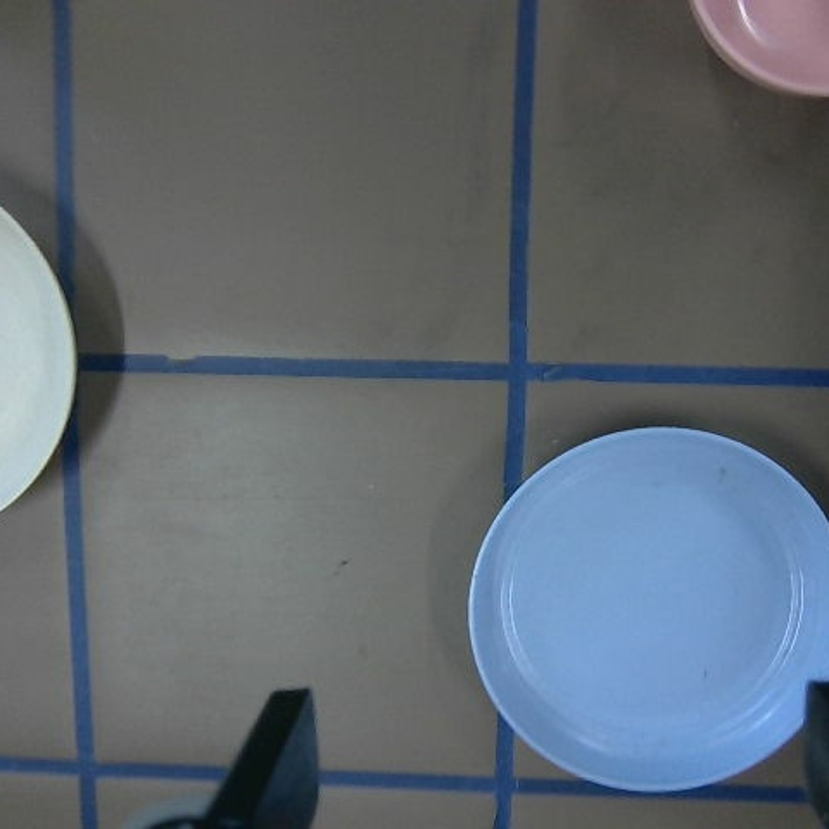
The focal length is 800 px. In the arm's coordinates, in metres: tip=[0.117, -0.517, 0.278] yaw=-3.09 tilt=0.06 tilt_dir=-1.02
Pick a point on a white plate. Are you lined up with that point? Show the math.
White plate: pixel (658, 594)
Spot straight below the gripper: (534, 492)
Offset right in the image ~ 0.069 m
Offset up in the image ~ -0.062 m
Image right, in the arm's axes = (cos(yaw), sin(yaw)) = (cos(-3.09), sin(-3.09)) = (-0.999, -0.052)
Image up, in the arm's axes = (-sin(yaw), cos(yaw)) = (0.052, -0.999)
Move = offset right * image right + offset up * image up = 0.069 * (-0.999, -0.052) + (-0.062) * (0.052, -0.999) = (-0.072, 0.058) m
New position = tip + move = (0.117, -0.517) + (-0.072, 0.058) = (0.045, -0.459) m
Length of the move = sqrt((-0.072)**2 + 0.058**2) = 0.092 m
Lined up (within 0.02 m)? 0.092 >= 0.02, so no
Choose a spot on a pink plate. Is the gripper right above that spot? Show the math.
Pink plate: pixel (809, 47)
Spot straight below the gripper: (534, 492)
Offset right in the image ~ 0.144 m
Offset up in the image ~ 0.225 m
Image right, in the arm's axes = (cos(yaw), sin(yaw)) = (cos(-3.09), sin(-3.09)) = (-0.999, -0.052)
Image up, in the arm's axes = (-sin(yaw), cos(yaw)) = (0.052, -0.999)
Move = offset right * image right + offset up * image up = 0.144 * (-0.999, -0.052) + 0.225 * (0.052, -0.999) = (-0.132, -0.232) m
New position = tip + move = (0.117, -0.517) + (-0.132, -0.232) = (-0.015, -0.749) m
Length of the move = sqrt((-0.132)**2 + (-0.232)**2) = 0.267 m
Lined up (within 0.02 m)? 0.267 >= 0.02, so no
